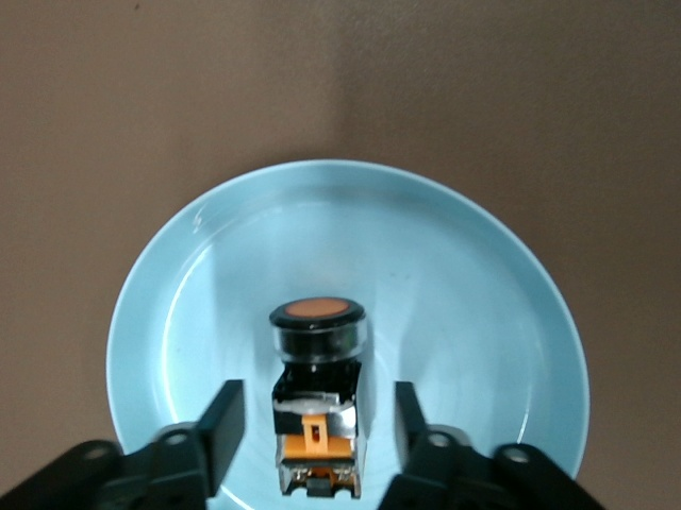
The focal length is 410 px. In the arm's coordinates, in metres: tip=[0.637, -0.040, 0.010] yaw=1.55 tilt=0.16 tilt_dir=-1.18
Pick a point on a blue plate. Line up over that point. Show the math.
Blue plate: at (479, 308)
Going straight down, the gripper lands at: (318, 415)
Offset right in the picture: about 0.062 m
Offset up in the picture: about 0.043 m
Picture right, in the arm's axes = (cos(yaw), sin(yaw)) = (cos(1.55), sin(1.55)) = (0.021, 1.000)
Picture up, in the arm's axes = (-sin(yaw), cos(yaw)) = (-1.000, 0.021)
Move = offset right * picture right + offset up * picture up = 0.062 * (0.021, 1.000) + 0.043 * (-1.000, 0.021) = (-0.042, 0.063) m
New position = tip + move = (0.637, -0.040) + (-0.042, 0.063) = (0.595, 0.023) m
Distance to move = sqrt((-0.042)^2 + 0.063^2) = 0.076 m
Lined up before moving (within 0.02 m)? 0.076 >= 0.02, so no
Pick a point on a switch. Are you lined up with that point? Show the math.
Switch: at (317, 395)
Going straight down, the gripper lands at: (318, 415)
Offset right in the picture: about 0.006 m
Offset up in the picture: about 0.022 m
Picture right, in the arm's axes = (cos(yaw), sin(yaw)) = (cos(1.55), sin(1.55)) = (0.021, 1.000)
Picture up, in the arm's axes = (-sin(yaw), cos(yaw)) = (-1.000, 0.021)
Move = offset right * picture right + offset up * picture up = 0.006 * (0.021, 1.000) + 0.022 * (-1.000, 0.021) = (-0.022, 0.006) m
New position = tip + move = (0.637, -0.040) + (-0.022, 0.006) = (0.615, -0.034) m
Distance to move = sqrt((-0.022)^2 + 0.006^2) = 0.023 m
Lined up (within 0.02 m)? 0.023 >= 0.02, so no
